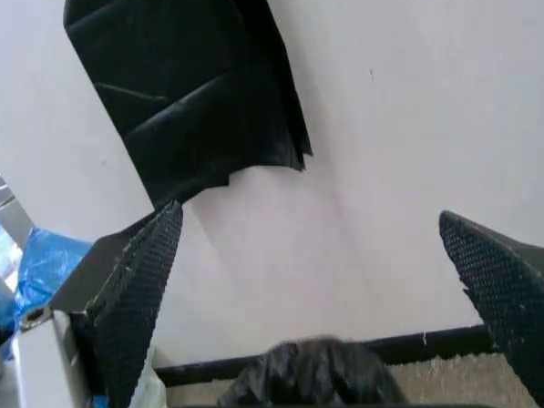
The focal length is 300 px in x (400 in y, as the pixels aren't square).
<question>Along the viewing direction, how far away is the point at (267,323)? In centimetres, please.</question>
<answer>About 65.4 centimeters.</answer>
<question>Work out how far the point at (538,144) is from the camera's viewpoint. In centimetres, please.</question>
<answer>About 39.5 centimeters.</answer>
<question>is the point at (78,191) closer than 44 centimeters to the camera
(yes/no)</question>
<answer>No.</answer>
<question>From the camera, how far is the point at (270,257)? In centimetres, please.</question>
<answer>About 57.7 centimeters.</answer>
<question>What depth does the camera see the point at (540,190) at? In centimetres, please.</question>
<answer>About 41.7 centimeters.</answer>
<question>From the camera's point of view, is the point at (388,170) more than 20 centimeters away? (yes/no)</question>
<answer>Yes.</answer>
